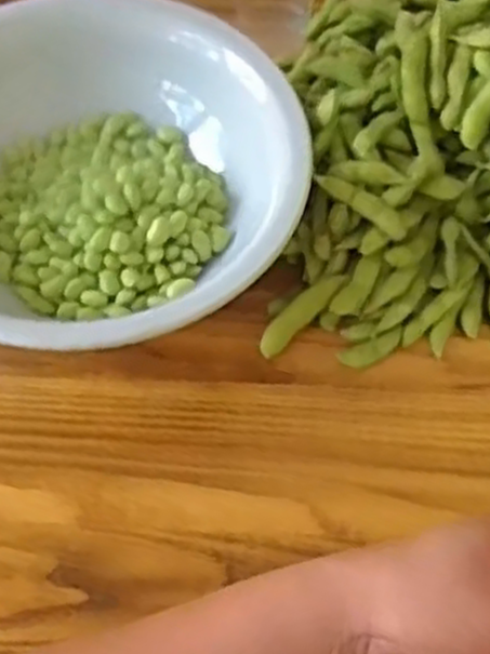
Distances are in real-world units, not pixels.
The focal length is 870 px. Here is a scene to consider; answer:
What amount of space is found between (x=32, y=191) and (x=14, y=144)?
0.04 m

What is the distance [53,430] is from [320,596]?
0.18m

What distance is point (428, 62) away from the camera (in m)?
0.47

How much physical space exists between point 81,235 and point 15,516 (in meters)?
0.15

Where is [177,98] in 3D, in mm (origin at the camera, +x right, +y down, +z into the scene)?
(-35, -119, 472)

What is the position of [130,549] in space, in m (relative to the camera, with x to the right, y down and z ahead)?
(-0.055, 0.107, 0.407)

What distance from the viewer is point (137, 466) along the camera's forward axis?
42.9cm

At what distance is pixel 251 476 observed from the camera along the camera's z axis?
0.43 meters

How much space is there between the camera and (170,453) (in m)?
0.43

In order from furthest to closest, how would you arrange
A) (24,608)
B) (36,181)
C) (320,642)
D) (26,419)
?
(36,181)
(26,419)
(24,608)
(320,642)

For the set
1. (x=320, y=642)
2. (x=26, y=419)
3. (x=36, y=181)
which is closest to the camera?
(x=320, y=642)

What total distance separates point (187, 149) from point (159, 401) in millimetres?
158

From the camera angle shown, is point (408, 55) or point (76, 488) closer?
point (76, 488)

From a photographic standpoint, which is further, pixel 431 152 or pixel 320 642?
pixel 431 152

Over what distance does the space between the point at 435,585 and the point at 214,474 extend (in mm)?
141

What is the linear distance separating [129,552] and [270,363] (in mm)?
124

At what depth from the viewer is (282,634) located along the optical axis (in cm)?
31.7

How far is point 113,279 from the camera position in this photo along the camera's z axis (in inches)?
17.81

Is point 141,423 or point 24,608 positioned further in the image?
point 141,423

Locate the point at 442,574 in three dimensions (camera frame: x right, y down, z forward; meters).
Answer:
(0.075, 0.094, 0.323)

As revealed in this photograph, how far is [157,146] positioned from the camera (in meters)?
0.52

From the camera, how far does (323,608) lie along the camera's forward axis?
1.053ft

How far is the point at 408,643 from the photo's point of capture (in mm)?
323
